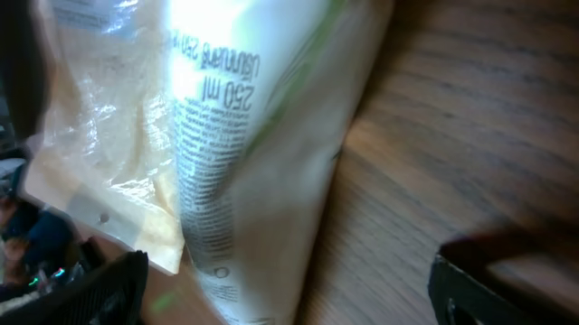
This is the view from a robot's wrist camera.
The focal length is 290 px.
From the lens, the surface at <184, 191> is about 10 centimeters away.
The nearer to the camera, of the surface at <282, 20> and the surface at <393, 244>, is the surface at <282, 20>.
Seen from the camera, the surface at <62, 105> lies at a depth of 21 centimeters.
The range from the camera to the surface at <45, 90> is 38 centimeters.
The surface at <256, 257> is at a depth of 12 centimeters.
